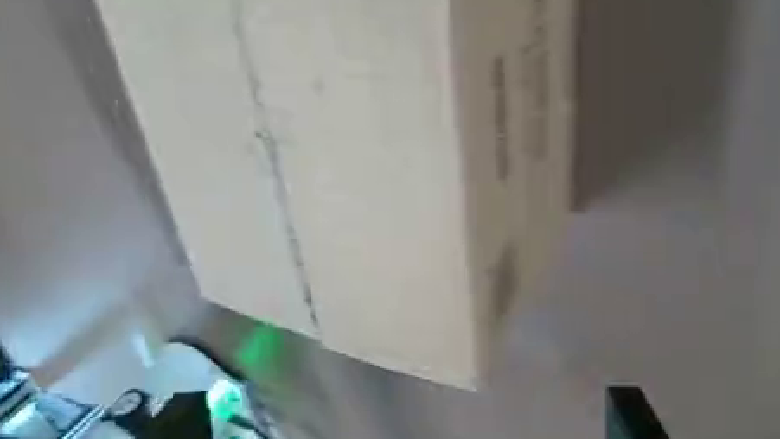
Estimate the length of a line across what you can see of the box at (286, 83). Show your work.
Actual size ≈ 29.7 cm
Opposite edges: (128, 93), (572, 66)
Apparent size = sqrt((572 - 128)^2 + (93 - 66)^2) = 445 px
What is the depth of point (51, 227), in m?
0.983
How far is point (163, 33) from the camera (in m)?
0.381
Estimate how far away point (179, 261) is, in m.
0.874
